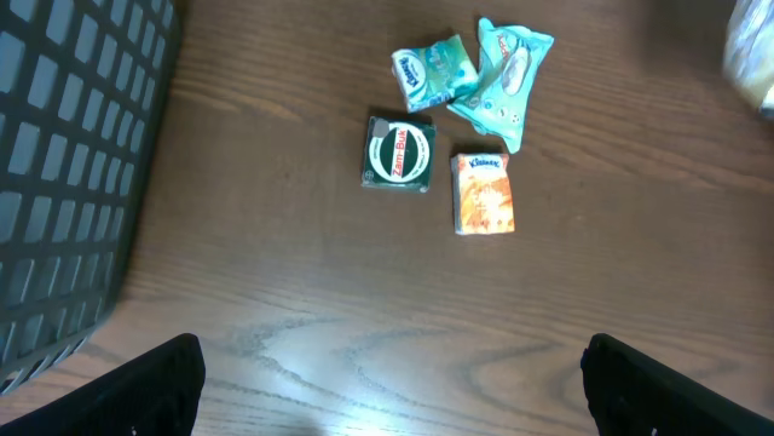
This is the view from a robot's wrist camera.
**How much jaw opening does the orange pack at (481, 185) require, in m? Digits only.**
0.053

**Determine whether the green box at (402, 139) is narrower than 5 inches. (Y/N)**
Y

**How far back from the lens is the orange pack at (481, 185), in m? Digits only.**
0.356

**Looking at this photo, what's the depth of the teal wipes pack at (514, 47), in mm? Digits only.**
364

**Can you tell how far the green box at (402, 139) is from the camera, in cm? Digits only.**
36.2

